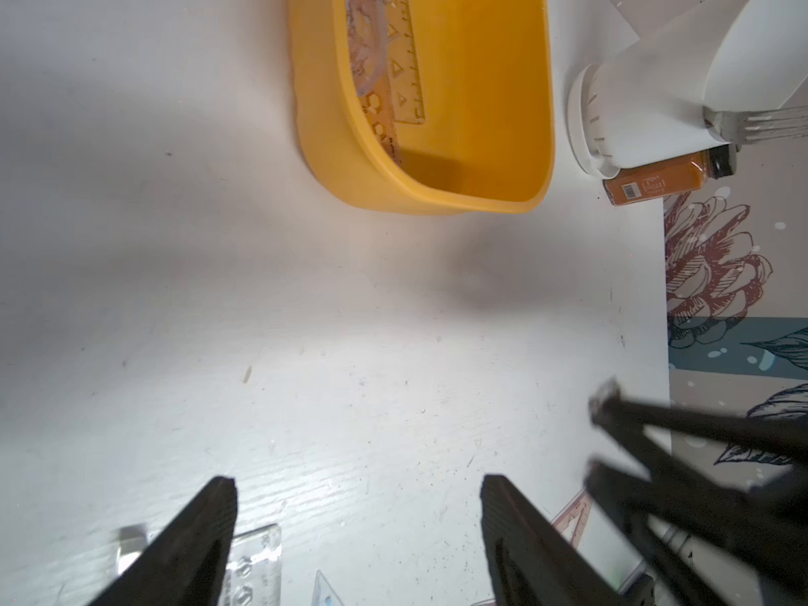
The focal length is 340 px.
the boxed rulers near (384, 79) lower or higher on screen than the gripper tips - higher
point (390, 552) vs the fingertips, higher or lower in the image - lower
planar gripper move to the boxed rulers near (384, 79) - 2 centimetres right, 11 centimetres up
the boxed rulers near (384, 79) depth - 22 centimetres
